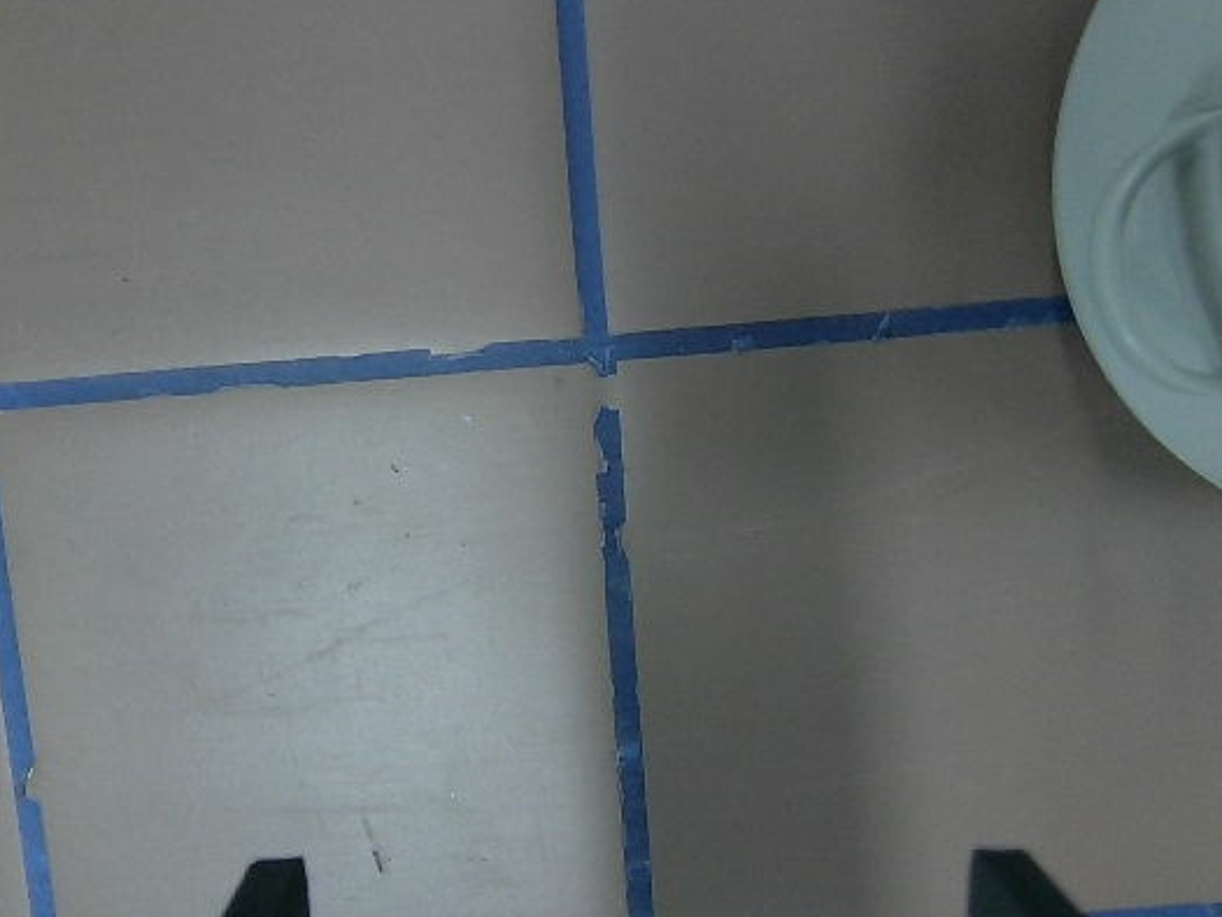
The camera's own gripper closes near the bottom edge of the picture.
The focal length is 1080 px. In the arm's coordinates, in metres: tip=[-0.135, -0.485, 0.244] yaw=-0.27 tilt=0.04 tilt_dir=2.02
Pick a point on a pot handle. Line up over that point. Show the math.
Pot handle: pixel (1174, 257)
Spot straight below the gripper: (602, 589)
Error right in the image: about 0.149 m
Error up in the image: about 0.105 m
Image right, in the arm's axes = (cos(yaw), sin(yaw)) = (cos(-0.27), sin(-0.27)) = (0.964, -0.267)
Image up, in the arm's axes = (-sin(yaw), cos(yaw)) = (0.267, 0.964)
Move = error right * image right + error up * image up = 0.149 * (0.964, -0.267) + 0.105 * (0.267, 0.964) = (0.172, 0.061) m
New position = tip + move = (-0.135, -0.485) + (0.172, 0.061) = (0.037, -0.424) m
Distance to move = sqrt(0.172^2 + 0.061^2) = 0.182 m
Lined up before the move (within 0.02 m)? 0.182 >= 0.02, so no
